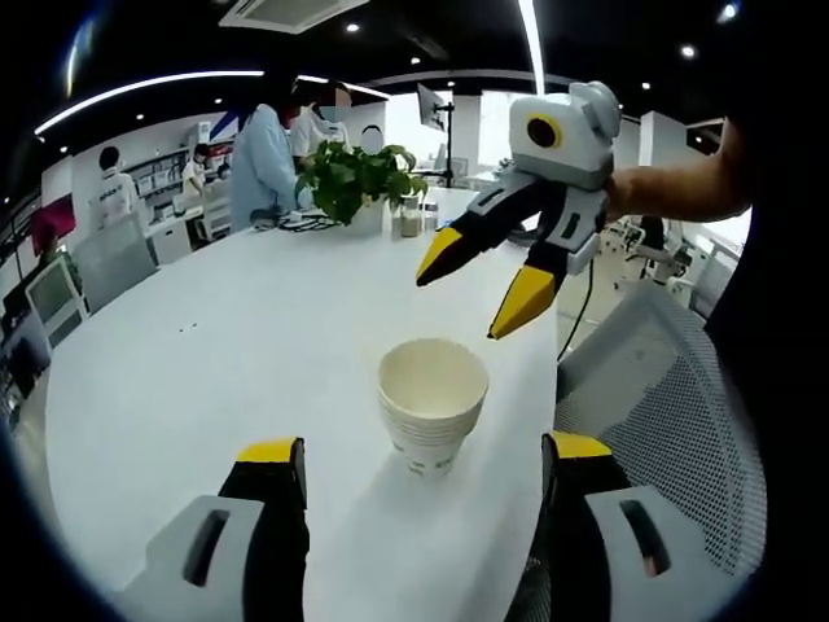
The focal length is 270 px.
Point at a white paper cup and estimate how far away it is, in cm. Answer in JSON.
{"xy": [433, 381], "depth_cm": 19.6}
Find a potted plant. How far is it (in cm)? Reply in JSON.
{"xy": [352, 182], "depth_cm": 66.1}
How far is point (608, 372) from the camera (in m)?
0.28
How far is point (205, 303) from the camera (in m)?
0.46
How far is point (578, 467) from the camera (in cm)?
7.2
